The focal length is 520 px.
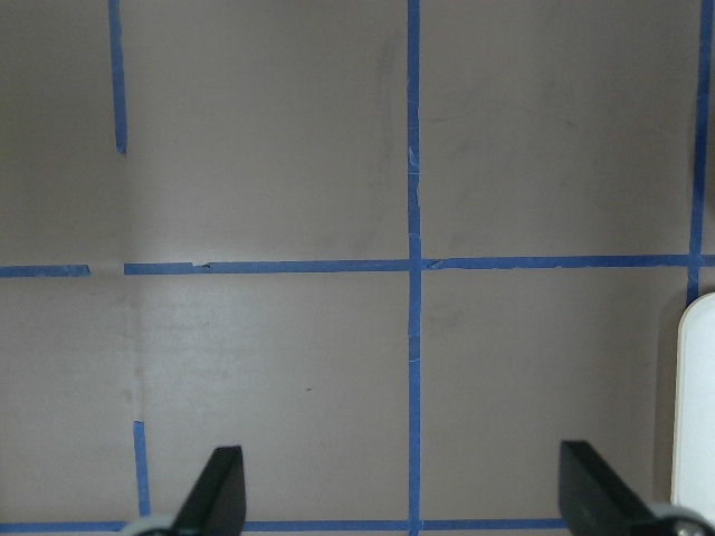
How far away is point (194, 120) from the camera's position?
43.3 centimetres

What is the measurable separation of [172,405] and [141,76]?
284mm

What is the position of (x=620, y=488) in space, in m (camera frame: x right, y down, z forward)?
(0.059, 0.050, 0.117)

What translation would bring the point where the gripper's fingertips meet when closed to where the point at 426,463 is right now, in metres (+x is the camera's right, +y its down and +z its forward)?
(0.048, 0.118, 0.306)

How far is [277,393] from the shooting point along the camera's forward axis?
18.13 inches

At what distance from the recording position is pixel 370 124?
0.43 m

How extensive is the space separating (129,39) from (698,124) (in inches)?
18.70

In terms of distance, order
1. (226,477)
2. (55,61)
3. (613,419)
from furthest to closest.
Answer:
(613,419) > (55,61) > (226,477)

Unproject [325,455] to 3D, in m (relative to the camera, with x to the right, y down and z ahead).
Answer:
(-0.031, 0.168, 0.467)

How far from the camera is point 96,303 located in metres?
0.45

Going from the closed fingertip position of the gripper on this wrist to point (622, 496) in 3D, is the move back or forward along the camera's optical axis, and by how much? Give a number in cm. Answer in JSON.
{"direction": "back", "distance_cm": 4.6}

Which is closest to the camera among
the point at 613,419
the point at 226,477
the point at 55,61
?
the point at 226,477

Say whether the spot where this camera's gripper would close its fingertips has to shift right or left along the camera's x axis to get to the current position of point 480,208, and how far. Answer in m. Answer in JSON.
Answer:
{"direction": "right", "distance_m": 0.090}

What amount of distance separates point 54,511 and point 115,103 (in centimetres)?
37.4

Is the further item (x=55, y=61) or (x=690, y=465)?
(x=690, y=465)

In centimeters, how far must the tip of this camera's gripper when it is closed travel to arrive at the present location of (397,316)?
29.2

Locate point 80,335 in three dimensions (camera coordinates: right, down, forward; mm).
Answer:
(-245, 59, 456)

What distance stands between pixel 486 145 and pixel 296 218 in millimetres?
170

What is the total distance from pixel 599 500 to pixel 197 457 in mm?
420

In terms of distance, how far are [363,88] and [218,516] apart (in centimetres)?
37.1

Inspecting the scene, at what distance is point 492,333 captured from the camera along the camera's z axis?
1.480ft

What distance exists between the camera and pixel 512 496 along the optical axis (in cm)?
46.8

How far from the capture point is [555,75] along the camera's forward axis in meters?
0.42

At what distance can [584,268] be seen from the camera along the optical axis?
0.44m

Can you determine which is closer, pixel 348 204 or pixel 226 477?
pixel 226 477

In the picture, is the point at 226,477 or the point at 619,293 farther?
the point at 619,293

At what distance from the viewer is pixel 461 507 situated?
18.52 inches
